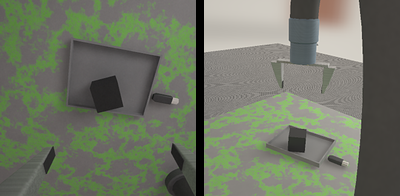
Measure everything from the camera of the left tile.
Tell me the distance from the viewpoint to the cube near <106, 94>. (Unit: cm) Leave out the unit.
24.3

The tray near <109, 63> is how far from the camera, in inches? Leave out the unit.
10.7

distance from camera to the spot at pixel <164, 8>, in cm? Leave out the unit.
23.7

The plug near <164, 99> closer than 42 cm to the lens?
Yes.

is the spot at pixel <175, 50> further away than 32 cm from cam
No.

